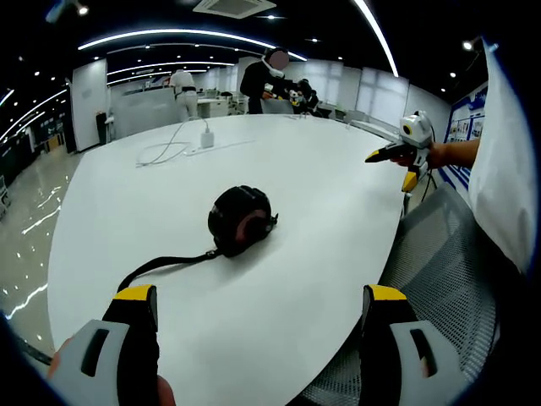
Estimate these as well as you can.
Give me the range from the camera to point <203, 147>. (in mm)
approximately 568 millimeters
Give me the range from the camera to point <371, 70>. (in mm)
approximately 3583 millimeters
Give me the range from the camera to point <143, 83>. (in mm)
approximately 3914 millimeters
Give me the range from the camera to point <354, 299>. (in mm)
approximately 196 millimeters
